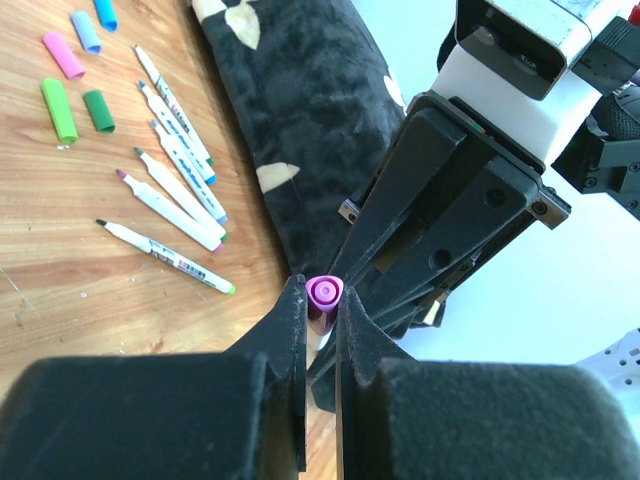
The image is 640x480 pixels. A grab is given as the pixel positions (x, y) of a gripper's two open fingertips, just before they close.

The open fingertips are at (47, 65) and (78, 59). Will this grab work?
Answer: Yes

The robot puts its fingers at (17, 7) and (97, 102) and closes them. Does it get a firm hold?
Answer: No

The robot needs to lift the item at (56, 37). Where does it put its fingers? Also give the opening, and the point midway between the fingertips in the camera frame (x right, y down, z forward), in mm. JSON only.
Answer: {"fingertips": [[40, 62], [78, 54]], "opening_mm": 43, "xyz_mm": [-193, -135, 281]}

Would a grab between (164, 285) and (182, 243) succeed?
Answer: Yes

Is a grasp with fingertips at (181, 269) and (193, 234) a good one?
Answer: No

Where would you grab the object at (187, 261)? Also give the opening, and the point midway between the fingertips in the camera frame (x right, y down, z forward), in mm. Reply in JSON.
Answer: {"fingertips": [[172, 280], [175, 247]], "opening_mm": 31, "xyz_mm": [-119, 16, 305]}

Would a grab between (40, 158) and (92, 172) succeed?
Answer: No

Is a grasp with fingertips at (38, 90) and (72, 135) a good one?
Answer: No

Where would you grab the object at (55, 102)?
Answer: [[30, 105], [78, 119]]

